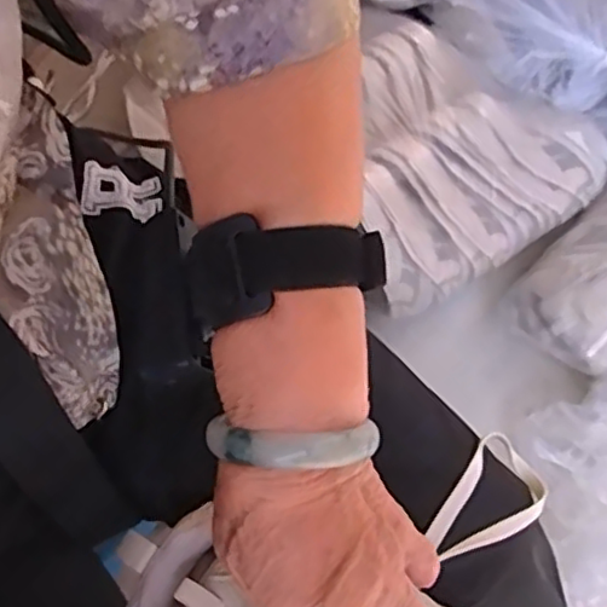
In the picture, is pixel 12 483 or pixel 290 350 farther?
pixel 12 483

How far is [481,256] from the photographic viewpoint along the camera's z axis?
0.768 metres

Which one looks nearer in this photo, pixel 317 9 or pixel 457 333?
pixel 317 9

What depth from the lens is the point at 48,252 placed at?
30.0cm

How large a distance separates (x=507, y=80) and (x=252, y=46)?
0.686 meters

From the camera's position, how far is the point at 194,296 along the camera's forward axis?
295 mm

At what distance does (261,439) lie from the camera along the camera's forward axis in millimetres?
261

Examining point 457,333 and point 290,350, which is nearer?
point 290,350

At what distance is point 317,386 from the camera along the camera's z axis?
26.0 cm

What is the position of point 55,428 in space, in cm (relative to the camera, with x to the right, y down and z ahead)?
(-10.3, 5.2, 29.1)

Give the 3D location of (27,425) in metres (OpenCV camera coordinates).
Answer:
(-0.110, 0.048, 0.279)

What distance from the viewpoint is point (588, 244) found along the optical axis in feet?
2.578

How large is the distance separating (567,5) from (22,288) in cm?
71.2

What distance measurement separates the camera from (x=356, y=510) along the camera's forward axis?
279 millimetres

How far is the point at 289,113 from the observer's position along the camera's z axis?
10.03 inches

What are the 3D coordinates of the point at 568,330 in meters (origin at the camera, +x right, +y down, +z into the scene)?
(0.264, 0.031, 0.775)

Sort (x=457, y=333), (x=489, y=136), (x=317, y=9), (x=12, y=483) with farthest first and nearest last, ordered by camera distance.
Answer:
(x=457, y=333), (x=489, y=136), (x=12, y=483), (x=317, y=9)

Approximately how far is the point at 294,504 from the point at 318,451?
0.077 ft

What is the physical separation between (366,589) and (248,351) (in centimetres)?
10.3

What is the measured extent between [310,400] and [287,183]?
0.075 metres

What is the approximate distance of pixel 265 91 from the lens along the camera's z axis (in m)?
0.252

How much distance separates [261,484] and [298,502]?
0.015 meters

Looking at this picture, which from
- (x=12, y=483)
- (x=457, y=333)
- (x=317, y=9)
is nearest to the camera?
(x=317, y=9)
